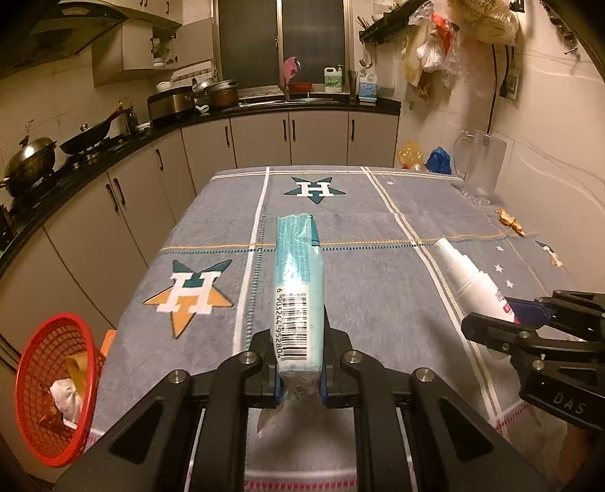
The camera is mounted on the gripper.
The z-distance from the camera to the point at column 406, row 73 is 814 mm.
The offset in depth of the point at column 122, row 192 relative to the point at column 247, row 186 is 365 mm.
Between the point at column 171, row 124 and the point at column 300, row 316, the lens is nearest to the point at column 300, row 316.
